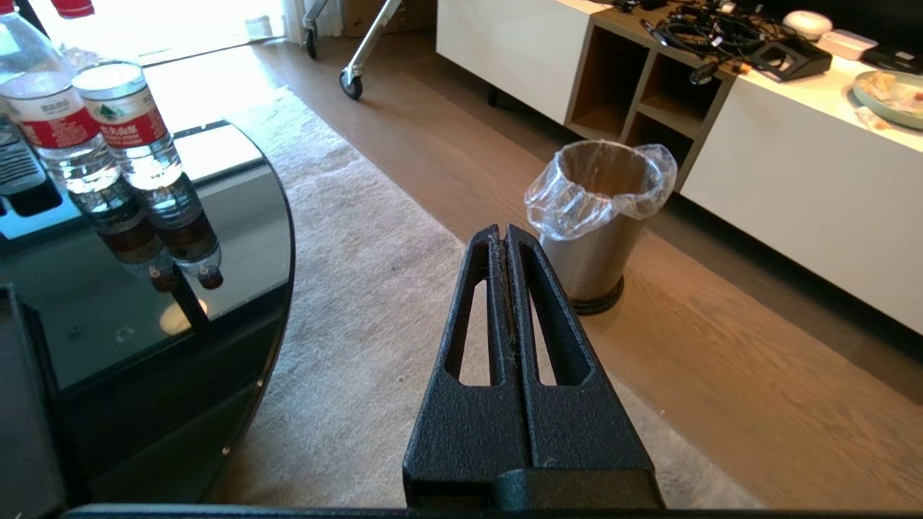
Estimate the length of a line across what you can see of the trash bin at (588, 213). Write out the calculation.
Actual size ~ 22.6 cm
Endpoints: (531, 185), (637, 238)
Size in the image = sqrt((637 - 531)**2 + (238 - 185)**2) = 119 px
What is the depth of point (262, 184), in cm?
59.0
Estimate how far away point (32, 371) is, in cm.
39.0
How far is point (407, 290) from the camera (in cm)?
104.8
